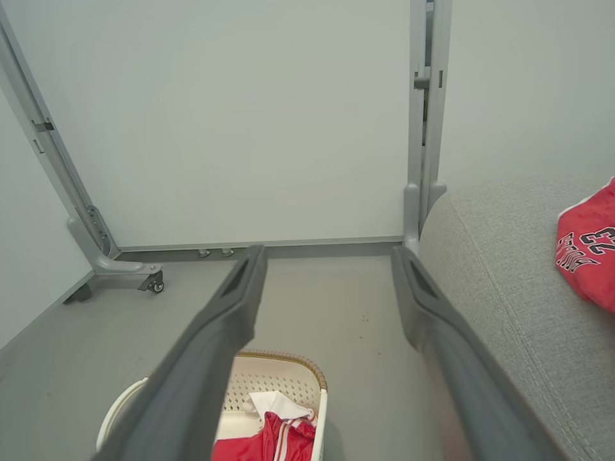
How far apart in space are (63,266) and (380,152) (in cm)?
89.8

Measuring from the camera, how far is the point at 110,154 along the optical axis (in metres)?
0.893

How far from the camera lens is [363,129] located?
764 millimetres

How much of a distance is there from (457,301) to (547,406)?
153mm

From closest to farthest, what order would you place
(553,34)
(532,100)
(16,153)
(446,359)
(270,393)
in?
(446,359) → (270,393) → (553,34) → (532,100) → (16,153)

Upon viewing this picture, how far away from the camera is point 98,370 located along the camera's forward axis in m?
0.723

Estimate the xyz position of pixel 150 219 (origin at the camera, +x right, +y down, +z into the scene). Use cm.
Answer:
(-48.9, -3.4, 98.7)

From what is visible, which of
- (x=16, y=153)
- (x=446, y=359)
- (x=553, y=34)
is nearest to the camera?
(x=446, y=359)

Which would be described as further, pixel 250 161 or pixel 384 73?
pixel 250 161

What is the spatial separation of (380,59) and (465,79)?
0.633 ft

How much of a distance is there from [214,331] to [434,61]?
0.774 metres

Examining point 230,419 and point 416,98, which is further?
point 416,98

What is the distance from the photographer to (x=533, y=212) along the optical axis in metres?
0.392

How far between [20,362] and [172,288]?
394 millimetres

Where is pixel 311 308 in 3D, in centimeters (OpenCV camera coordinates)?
(0.9, 19.9, 79.2)

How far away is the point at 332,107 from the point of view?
0.750 m

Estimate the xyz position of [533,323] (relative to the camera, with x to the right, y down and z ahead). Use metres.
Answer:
(0.203, 0.084, 0.271)

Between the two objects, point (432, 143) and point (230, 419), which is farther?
point (432, 143)

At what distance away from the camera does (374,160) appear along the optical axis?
797 millimetres

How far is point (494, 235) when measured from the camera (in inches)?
15.22

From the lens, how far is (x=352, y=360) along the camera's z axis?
25.55 inches

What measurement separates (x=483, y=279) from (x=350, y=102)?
538 millimetres

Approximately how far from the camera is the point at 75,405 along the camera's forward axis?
651mm
